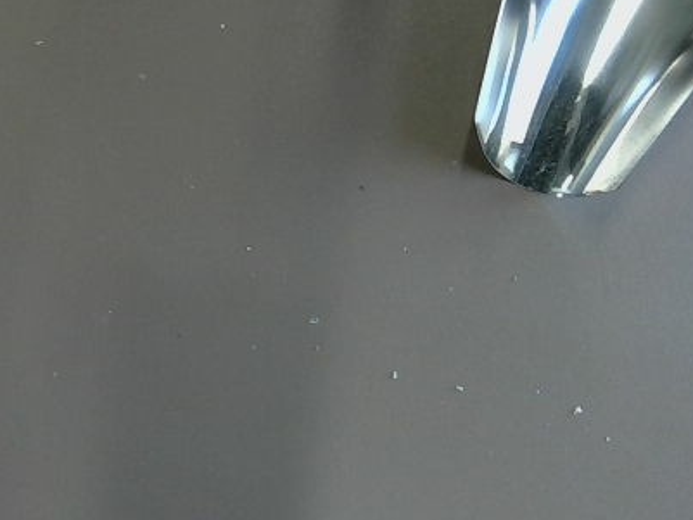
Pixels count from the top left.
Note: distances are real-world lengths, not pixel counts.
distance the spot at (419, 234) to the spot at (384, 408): 7.7 centimetres
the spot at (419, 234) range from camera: 35.0 centimetres
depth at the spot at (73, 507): 35.2 centimetres
